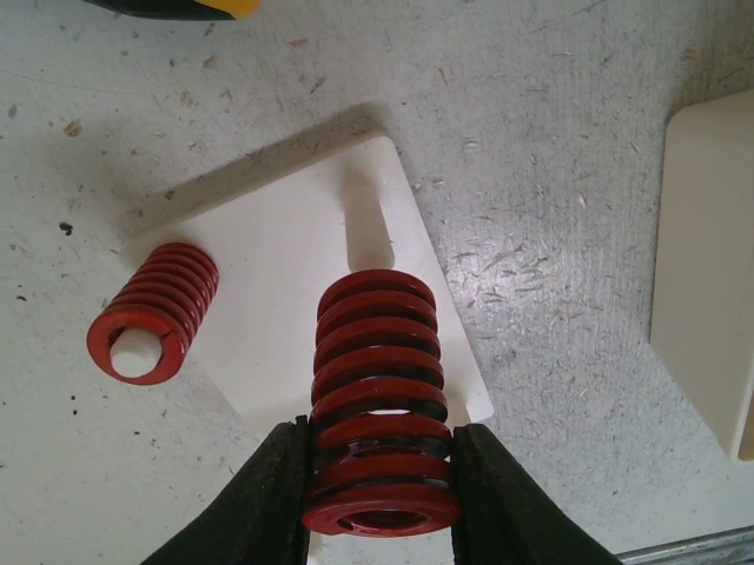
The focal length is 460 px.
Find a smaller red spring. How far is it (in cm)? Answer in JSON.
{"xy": [166, 299], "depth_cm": 14.7}
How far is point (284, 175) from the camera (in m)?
0.175
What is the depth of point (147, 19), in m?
0.156
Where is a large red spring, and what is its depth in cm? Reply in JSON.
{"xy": [381, 483], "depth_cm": 7.7}
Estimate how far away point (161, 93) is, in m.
0.168
